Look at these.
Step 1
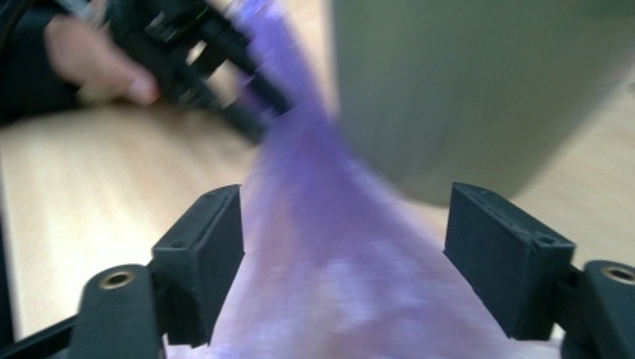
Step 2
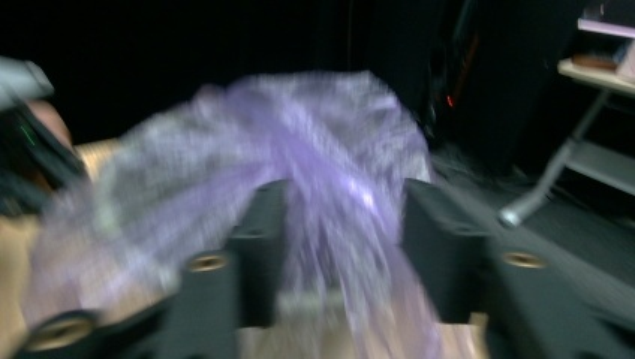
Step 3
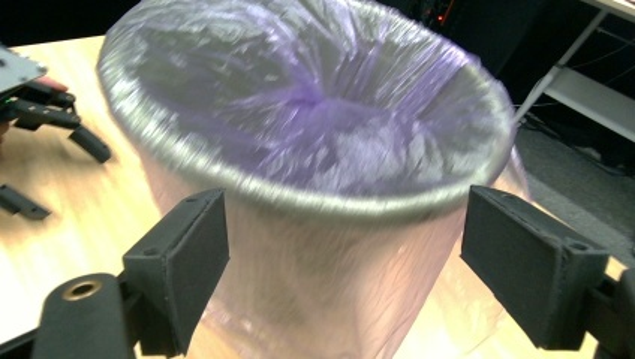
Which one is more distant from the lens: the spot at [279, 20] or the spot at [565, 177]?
The spot at [565, 177].
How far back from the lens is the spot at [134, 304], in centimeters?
6 cm.
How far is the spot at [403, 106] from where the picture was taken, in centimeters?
24 cm.
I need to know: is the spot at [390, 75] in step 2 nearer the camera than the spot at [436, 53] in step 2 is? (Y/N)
Y.
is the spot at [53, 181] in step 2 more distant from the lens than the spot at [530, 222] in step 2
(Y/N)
N.
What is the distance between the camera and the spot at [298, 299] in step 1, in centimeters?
18 cm.
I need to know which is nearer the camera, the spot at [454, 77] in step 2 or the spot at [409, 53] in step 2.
The spot at [409, 53] in step 2.
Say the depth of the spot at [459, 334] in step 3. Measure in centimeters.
30 cm.
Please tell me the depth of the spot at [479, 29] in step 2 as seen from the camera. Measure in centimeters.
173 cm.
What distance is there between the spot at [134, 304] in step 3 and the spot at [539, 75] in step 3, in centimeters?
207 cm.
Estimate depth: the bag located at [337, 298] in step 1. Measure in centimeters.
18 cm.
